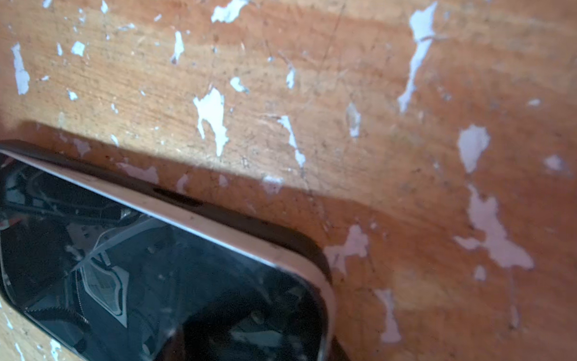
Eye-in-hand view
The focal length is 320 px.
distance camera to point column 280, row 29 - 8.8 centimetres
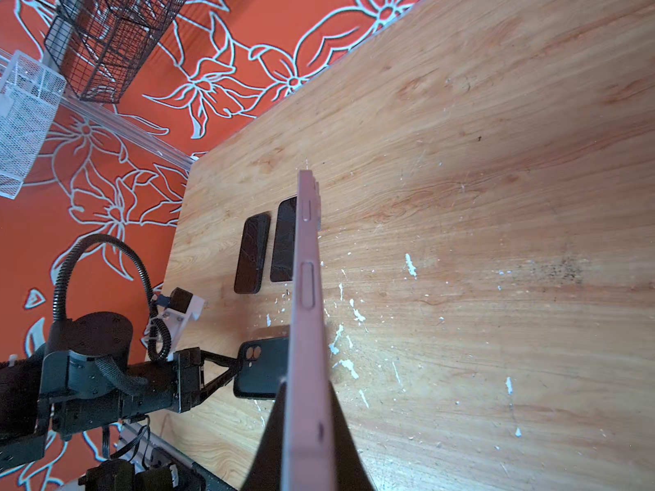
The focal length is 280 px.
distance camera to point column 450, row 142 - 35.9 centimetres
